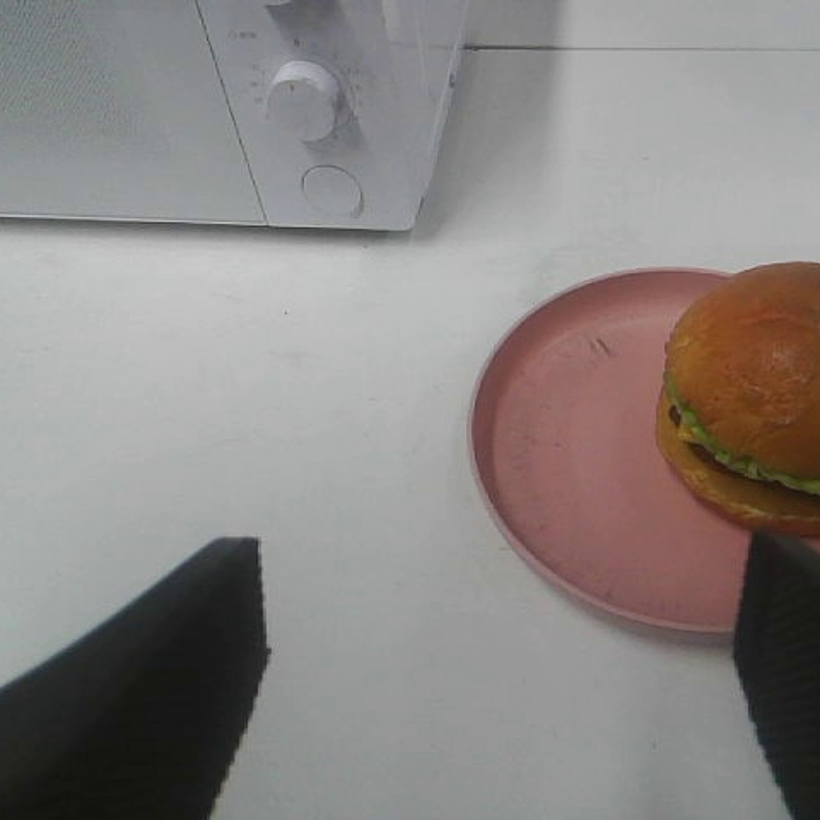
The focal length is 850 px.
**Question:** teleop check: sideways distance from claw to the pink plate @ column 569, row 445?
[A] right by 4.3 centimetres
[B] left by 4.3 centimetres
**Answer:** [A] right by 4.3 centimetres

**Question:** Along the approach direction, how far is the pink plate @ column 569, row 445 past the fingertips?
[A] 20.1 centimetres
[B] 29.4 centimetres
**Answer:** [B] 29.4 centimetres

**Question:** In this wrist-cam shot, is the burger @ column 798, row 392 on the left or the right side of the fingers?
[A] right
[B] left
**Answer:** [A] right

**Question:** How far in front of the end effector tip, along its axis, is the burger @ column 798, row 392?
[A] 9.3 centimetres
[B] 20.3 centimetres
**Answer:** [B] 20.3 centimetres

